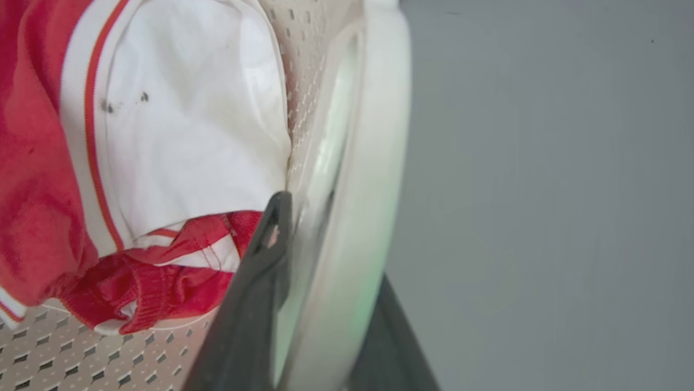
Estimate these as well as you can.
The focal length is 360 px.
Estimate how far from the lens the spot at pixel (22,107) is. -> It's 0.123 m away.
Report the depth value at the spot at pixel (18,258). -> The spot at pixel (18,258) sits about 0.115 m away.
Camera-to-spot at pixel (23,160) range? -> Looks like 0.120 m.
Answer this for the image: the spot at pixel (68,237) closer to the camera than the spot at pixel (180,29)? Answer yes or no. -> yes
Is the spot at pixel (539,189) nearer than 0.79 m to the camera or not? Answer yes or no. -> yes
